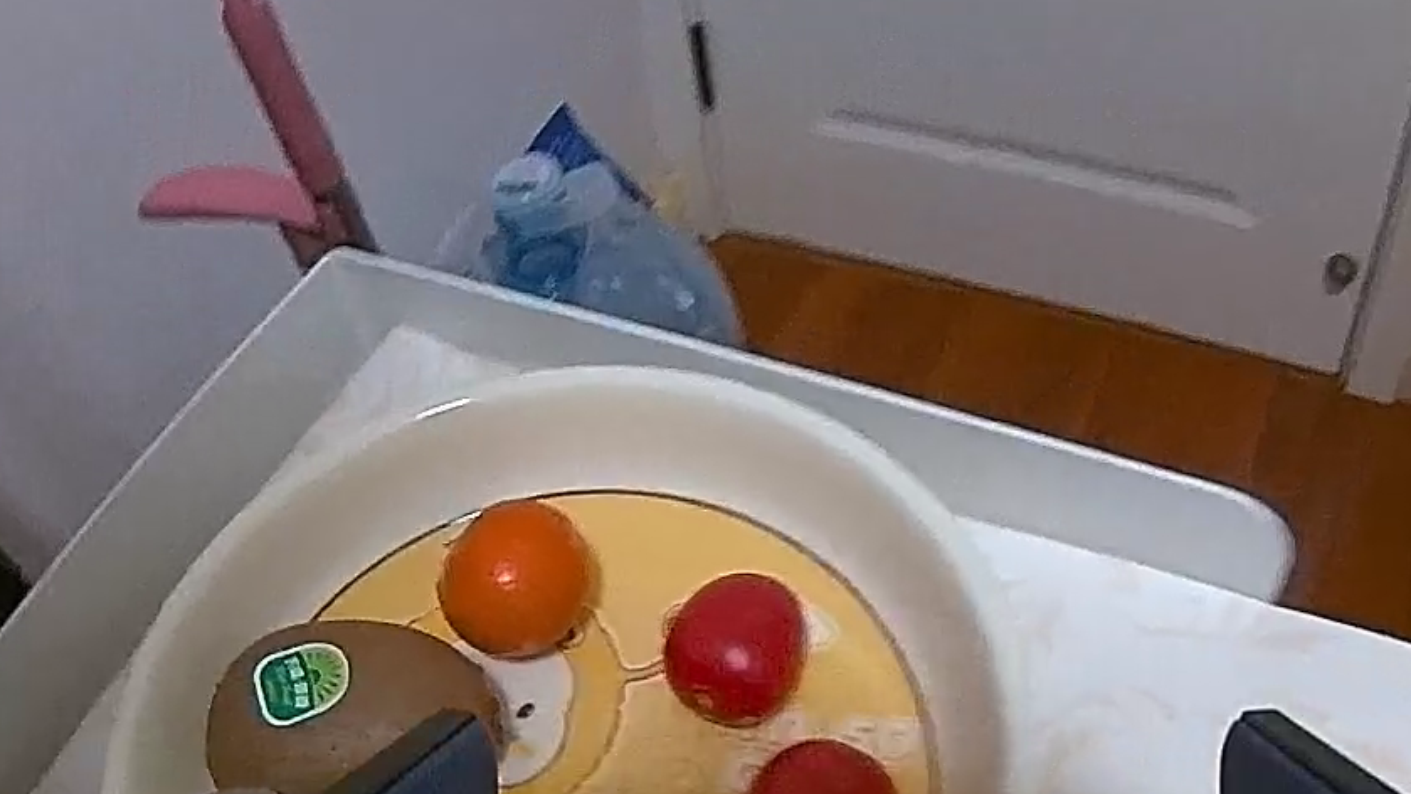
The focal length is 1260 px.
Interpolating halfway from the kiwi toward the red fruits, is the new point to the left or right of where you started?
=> right
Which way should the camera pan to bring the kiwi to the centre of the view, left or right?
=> left
